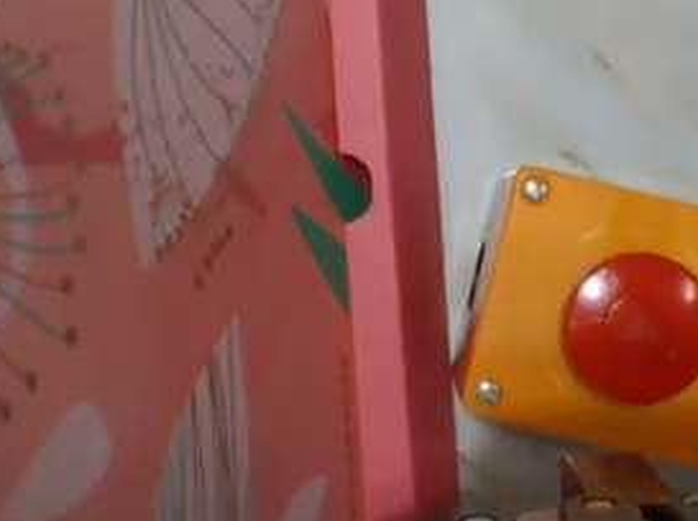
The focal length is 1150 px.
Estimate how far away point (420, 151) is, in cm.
37.5
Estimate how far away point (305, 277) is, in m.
0.33
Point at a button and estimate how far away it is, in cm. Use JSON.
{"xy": [643, 325], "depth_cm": 30.3}
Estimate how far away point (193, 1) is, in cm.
29.0
